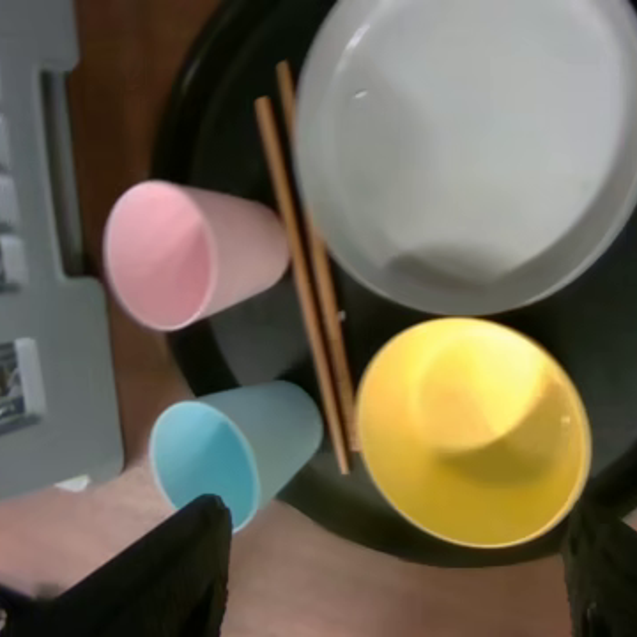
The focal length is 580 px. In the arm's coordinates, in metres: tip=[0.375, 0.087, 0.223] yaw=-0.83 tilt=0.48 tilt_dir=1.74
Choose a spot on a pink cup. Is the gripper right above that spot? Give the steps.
Pink cup: pixel (188, 246)
Going straight down, the gripper lands at: (571, 316)
Offset right in the image: about -0.212 m
Offset up in the image: about 0.032 m
Image right, in the arm's axes = (cos(yaw), sin(yaw)) = (cos(-0.83), sin(-0.83)) = (0.675, -0.738)
Image up, in the arm's axes = (-sin(yaw), cos(yaw)) = (0.738, 0.675)
Move = offset right * image right + offset up * image up = -0.212 * (0.675, -0.738) + 0.032 * (0.738, 0.675) = (-0.119, 0.178) m
Goal = tip + move = (0.375, 0.087) + (-0.119, 0.178) = (0.256, 0.265) m
Length of the move = sqrt((-0.119)^2 + 0.178^2) = 0.214 m
Lined up (within 0.02 m)? 0.214 >= 0.02, so no
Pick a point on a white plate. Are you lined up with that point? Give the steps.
White plate: pixel (478, 112)
Going straight down, the gripper lands at: (571, 316)
Offset right in the image: about -0.052 m
Offset up in the image: about 0.105 m
Image right, in the arm's axes = (cos(yaw), sin(yaw)) = (cos(-0.83), sin(-0.83)) = (0.675, -0.738)
Image up, in the arm's axes = (-sin(yaw), cos(yaw)) = (0.738, 0.675)
Move = offset right * image right + offset up * image up = -0.052 * (0.675, -0.738) + 0.105 * (0.738, 0.675) = (0.042, 0.109) m
Goal = tip + move = (0.375, 0.087) + (0.042, 0.109) = (0.417, 0.196) m
Length of the move = sqrt(0.042^2 + 0.109^2) = 0.117 m
Lined up (within 0.02 m)? 0.117 >= 0.02, so no
